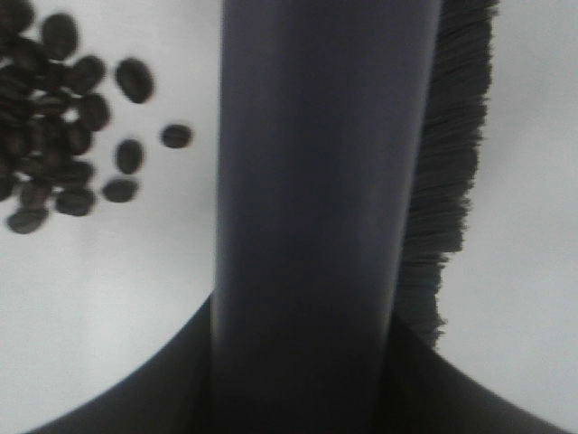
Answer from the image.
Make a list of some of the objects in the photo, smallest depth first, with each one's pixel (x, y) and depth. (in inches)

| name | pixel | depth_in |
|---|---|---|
| dark coffee bean | [59, 31] | 4.8 |
| dark coffee bean | [27, 54] | 4.8 |
| dark coffee bean | [12, 76] | 4.9 |
| dark coffee bean | [53, 78] | 4.9 |
| dark coffee bean | [88, 71] | 5.0 |
| dark coffee bean | [57, 103] | 5.1 |
| dark coffee bean | [134, 78] | 5.1 |
| dark coffee bean | [94, 113] | 5.1 |
| dark coffee bean | [17, 143] | 5.2 |
| dark coffee bean | [79, 137] | 5.2 |
| dark coffee bean | [35, 166] | 5.3 |
| dark coffee bean | [173, 136] | 5.4 |
| dark coffee bean | [8, 183] | 5.4 |
| dark coffee bean | [129, 155] | 5.4 |
| dark coffee bean | [72, 174] | 5.4 |
| dark coffee bean | [34, 194] | 5.5 |
| dark coffee bean | [116, 190] | 5.6 |
| dark coffee bean | [78, 202] | 5.6 |
| dark coffee bean | [25, 221] | 5.6 |

